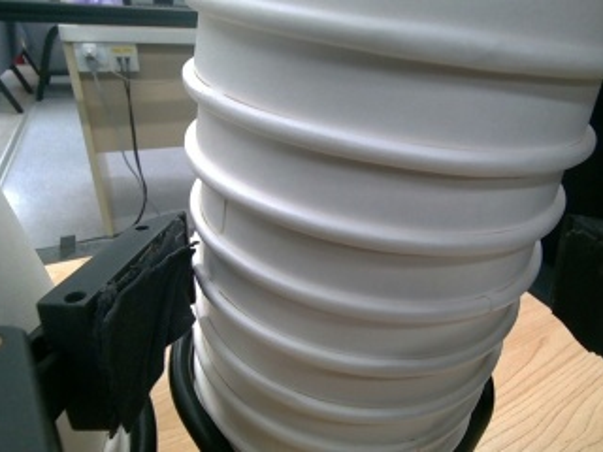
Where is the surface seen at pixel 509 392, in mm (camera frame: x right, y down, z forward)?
(144, 115, 272)

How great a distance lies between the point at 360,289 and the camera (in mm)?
62

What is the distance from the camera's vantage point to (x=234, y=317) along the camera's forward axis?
74 millimetres

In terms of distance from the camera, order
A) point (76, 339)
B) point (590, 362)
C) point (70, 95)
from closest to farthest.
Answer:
point (76, 339)
point (590, 362)
point (70, 95)

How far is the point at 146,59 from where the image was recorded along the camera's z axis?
4.338 feet

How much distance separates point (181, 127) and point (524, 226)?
1524mm

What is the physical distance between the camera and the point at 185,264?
94 mm

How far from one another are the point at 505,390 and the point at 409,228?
27.7cm

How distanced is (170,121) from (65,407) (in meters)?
1.491

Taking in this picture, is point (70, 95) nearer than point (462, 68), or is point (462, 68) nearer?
point (462, 68)

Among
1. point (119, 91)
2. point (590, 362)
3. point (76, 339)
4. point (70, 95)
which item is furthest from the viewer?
point (70, 95)

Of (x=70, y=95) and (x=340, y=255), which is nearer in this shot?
(x=340, y=255)

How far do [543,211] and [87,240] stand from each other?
1731 millimetres

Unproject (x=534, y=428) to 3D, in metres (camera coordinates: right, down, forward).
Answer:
(0.149, 0.130, 0.249)

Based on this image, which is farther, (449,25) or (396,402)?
(396,402)

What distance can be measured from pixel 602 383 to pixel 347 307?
322mm

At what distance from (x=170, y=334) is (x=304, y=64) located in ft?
0.213

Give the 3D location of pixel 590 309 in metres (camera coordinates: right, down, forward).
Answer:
(0.061, 0.018, 0.081)

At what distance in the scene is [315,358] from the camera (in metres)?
0.068

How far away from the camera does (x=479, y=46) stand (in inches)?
1.73

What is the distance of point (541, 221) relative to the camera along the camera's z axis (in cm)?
6.1

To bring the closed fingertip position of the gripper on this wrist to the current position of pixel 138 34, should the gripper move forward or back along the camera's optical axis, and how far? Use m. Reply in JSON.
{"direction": "forward", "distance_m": 1.167}

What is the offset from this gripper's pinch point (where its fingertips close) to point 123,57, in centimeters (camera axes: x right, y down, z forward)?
(-56.5, -52.7, 117.9)

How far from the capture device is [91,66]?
1270 millimetres

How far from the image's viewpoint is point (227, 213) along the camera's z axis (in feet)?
0.224

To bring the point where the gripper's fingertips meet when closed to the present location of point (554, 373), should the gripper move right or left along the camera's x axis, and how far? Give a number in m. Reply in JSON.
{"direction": "right", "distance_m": 0.168}

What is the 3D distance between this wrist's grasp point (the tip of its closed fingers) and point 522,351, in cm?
26.2
